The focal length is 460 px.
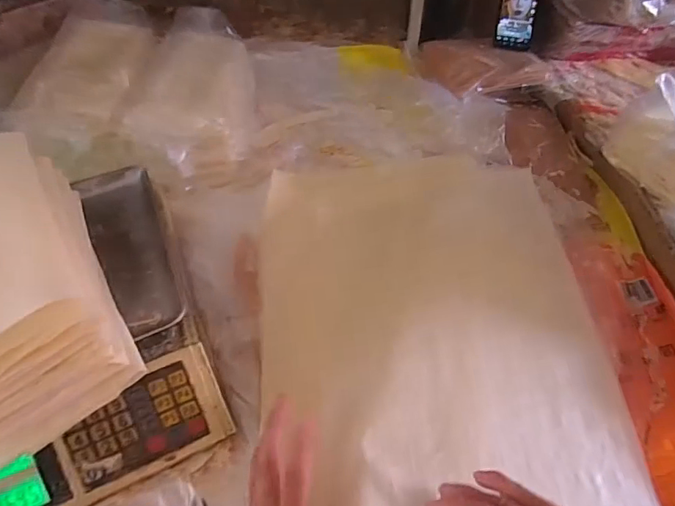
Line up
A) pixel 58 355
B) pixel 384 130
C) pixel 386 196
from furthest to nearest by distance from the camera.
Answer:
pixel 384 130
pixel 386 196
pixel 58 355

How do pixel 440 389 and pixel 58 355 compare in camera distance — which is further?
pixel 440 389

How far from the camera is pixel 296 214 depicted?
64.1 centimetres

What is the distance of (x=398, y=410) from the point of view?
0.414 metres

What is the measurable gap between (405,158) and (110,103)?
41.3cm

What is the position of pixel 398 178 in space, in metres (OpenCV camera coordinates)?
(0.092, -0.112, 0.670)

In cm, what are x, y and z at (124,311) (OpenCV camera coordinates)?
(-19.6, 5.2, 46.7)

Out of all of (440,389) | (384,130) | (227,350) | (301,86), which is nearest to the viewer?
(440,389)

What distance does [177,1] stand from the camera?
1304 mm

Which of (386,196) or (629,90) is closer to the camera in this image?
(386,196)

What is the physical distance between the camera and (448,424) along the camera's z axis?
0.413m

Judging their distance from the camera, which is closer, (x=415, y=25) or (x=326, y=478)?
(x=326, y=478)

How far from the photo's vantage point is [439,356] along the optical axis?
0.448 m

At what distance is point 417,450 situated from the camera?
39.5 centimetres

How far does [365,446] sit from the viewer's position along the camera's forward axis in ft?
1.275

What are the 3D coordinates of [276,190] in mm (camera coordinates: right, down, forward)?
(-82, -90, 658)

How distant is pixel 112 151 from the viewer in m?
0.669

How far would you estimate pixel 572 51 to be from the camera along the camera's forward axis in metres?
0.831

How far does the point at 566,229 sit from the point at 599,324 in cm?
14.8

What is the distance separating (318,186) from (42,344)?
388 mm

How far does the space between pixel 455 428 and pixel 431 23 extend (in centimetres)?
111.5

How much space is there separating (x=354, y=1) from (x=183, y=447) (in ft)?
3.399

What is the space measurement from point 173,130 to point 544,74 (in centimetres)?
65.1
